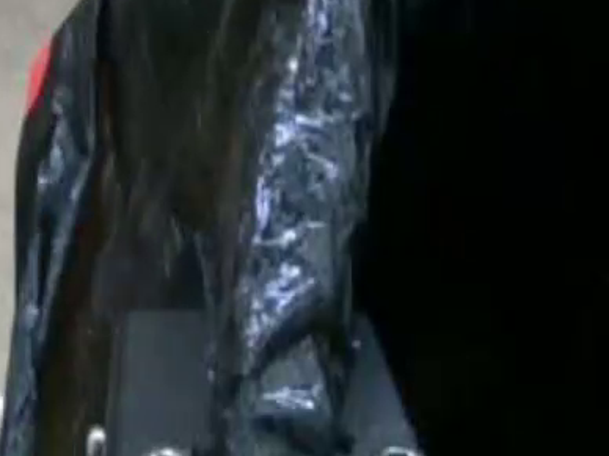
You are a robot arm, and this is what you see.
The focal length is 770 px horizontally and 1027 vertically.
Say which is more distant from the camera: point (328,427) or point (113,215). Point (113,215)
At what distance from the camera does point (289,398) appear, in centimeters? 9.5 centimetres
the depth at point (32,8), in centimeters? 86.0 centimetres
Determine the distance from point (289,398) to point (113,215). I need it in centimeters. 7.0 centimetres
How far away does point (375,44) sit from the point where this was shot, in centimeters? 11.5 centimetres
